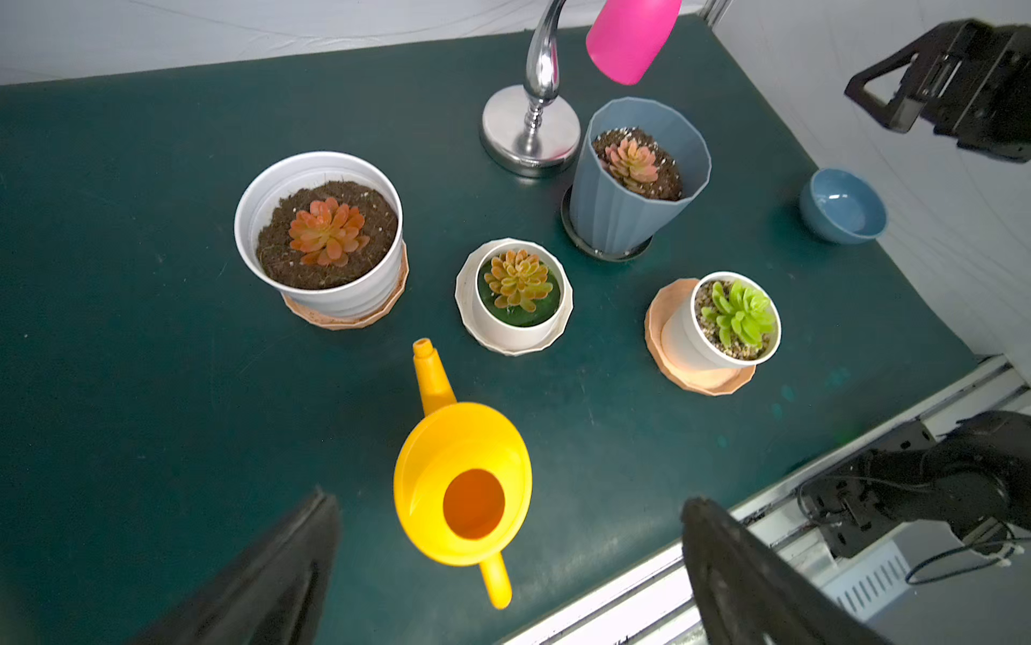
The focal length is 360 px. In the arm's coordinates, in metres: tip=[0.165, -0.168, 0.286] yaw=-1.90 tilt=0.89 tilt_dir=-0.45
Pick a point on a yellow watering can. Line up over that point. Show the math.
Yellow watering can: at (463, 480)
Where the gripper would land: (474, 495)
Error right in the image: about -0.008 m
Error up in the image: about 0.010 m
Image right, in the arm's axes = (cos(yaw), sin(yaw)) = (cos(-1.90), sin(-1.90)) = (-0.323, -0.946)
Image up, in the arm's axes = (-sin(yaw), cos(yaw)) = (0.946, -0.323)
Move = error right * image right + error up * image up = -0.008 * (-0.323, -0.946) + 0.010 * (0.946, -0.323) = (0.012, 0.004) m
Goal = tip + move = (0.165, -0.168) + (0.012, 0.004) = (0.177, -0.164) m
Length of the move = sqrt(0.012^2 + 0.004^2) = 0.013 m
Lined up already (within 0.02 m)? 0.013 < 0.02, so yes
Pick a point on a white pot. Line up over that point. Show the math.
White pot: at (356, 299)
Where the gripper would land: (474, 495)
Error right in the image: about -0.104 m
Error up in the image: about 0.142 m
Image right, in the arm's axes = (cos(yaw), sin(yaw)) = (cos(-1.90), sin(-1.90)) = (-0.323, -0.946)
Image up, in the arm's axes = (-sin(yaw), cos(yaw)) = (0.946, -0.323)
Move = error right * image right + error up * image up = -0.104 * (-0.323, -0.946) + 0.142 * (0.946, -0.323) = (0.168, 0.053) m
Goal = tip + move = (0.165, -0.168) + (0.168, 0.053) = (0.333, -0.115) m
Length of the move = sqrt(0.168^2 + 0.053^2) = 0.176 m
Lined up already (within 0.02 m)? 0.176 >= 0.02, so no
